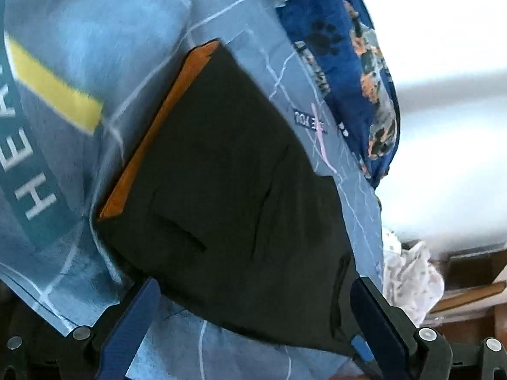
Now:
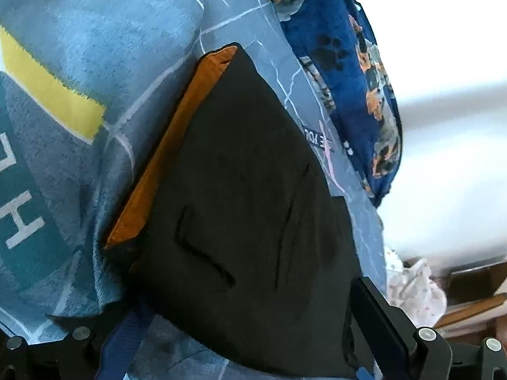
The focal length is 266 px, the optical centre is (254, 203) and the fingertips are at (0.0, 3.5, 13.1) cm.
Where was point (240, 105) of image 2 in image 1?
[219, 94]
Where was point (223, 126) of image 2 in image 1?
[203, 113]
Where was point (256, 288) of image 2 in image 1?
[235, 254]
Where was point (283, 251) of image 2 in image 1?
[261, 225]
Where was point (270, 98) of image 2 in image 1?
[249, 88]
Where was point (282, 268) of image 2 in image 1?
[261, 237]
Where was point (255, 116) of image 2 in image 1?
[234, 102]
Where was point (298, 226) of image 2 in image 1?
[278, 202]
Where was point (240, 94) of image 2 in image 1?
[219, 85]
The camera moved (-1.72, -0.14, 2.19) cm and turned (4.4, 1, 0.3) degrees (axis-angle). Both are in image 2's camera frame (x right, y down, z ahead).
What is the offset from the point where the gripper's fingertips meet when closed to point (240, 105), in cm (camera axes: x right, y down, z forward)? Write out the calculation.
Same point in image 1: (219, 94)
Lens distortion: small
Without the rotation = (219, 94) rotated by (-4.4, -1, -0.3) degrees = (215, 117)
Shift in x = 215 - 240 = -25 px
Pixels from centre = 215 - 254 = -39 px
Depth = (focal length · move right - pixels from centre · move ahead) / shift = (266 · (-1.72) - (-39) · 2.19) / (-25) = (-457.52 - (-85.41)) / (-25) = -372.11 / (-25) = 14.9 cm
Right of the camera ≈ -0.8 cm
Down from the camera ≈ -5.8 cm
Offset = (right, down, depth) - fingertips = (-0.8, -5.8, 14.9) - (0.0, 3.5, 13.1) = (-0.8, -9.3, 1.8) cm
Between the fingers? no
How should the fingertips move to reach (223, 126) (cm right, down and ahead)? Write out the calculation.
Same point in image 1: (203, 113)
Lens distortion: too large to triangulate
Estimated depth ≈ 13.0 cm
Right of the camera ≈ -1.6 cm
Down from the camera ≈ -3.9 cm
Offset = (right, down, depth) - fingertips = (-1.6, -3.9, 13.0) - (0.0, 3.5, 13.1) = (-1.6, -7.4, -0.1) cm
Between the fingers? no
